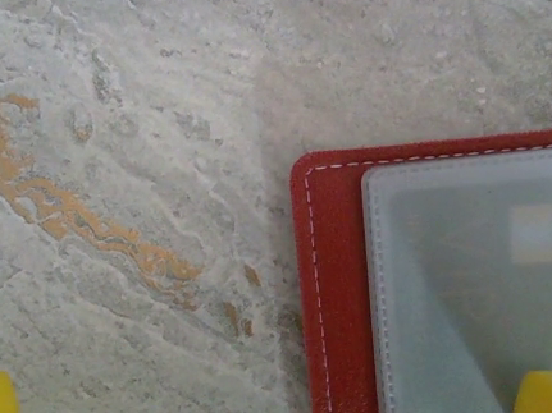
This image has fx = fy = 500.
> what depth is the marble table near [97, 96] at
0.103 meters
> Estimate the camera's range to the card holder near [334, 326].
0.102 meters
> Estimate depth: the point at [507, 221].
0.099 meters
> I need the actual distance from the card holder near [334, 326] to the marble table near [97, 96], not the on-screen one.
0.068 meters
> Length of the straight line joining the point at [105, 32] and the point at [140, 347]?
0.066 meters
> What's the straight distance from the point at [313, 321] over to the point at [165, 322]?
0.031 meters
